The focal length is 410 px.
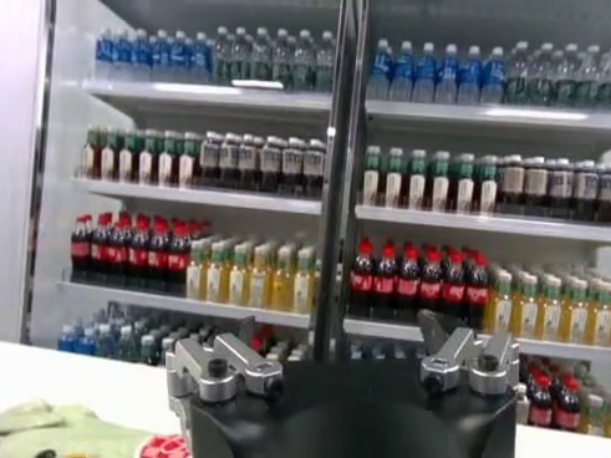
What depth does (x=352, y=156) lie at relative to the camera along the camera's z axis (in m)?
1.200

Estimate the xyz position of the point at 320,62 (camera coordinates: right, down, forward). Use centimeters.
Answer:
(5.1, -54.6, 136.1)

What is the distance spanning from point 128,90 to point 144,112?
0.980ft

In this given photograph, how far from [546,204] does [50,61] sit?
1.673 meters

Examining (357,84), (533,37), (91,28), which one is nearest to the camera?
(357,84)

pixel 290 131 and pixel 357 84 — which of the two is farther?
pixel 290 131

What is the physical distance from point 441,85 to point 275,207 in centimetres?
66.8

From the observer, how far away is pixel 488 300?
1.229m

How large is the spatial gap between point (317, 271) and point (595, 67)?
3.533ft

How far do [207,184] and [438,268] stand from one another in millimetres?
808

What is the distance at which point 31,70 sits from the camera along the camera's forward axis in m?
2.168

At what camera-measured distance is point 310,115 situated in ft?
4.736

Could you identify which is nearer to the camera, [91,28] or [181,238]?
[181,238]

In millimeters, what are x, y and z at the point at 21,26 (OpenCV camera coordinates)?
(-1425, -1017, 2164)

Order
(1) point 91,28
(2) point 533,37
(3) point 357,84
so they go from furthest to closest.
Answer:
1. (1) point 91,28
2. (2) point 533,37
3. (3) point 357,84

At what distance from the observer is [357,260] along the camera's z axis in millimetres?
1276

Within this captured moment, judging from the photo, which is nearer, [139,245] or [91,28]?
[139,245]

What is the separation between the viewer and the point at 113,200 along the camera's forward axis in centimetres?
183.7

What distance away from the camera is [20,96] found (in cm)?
218.1

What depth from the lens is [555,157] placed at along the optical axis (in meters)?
1.466

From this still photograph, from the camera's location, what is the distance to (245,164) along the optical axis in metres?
1.389

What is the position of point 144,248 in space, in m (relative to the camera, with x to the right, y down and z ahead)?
(-0.536, 0.065, 1.415)

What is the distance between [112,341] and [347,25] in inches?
49.40
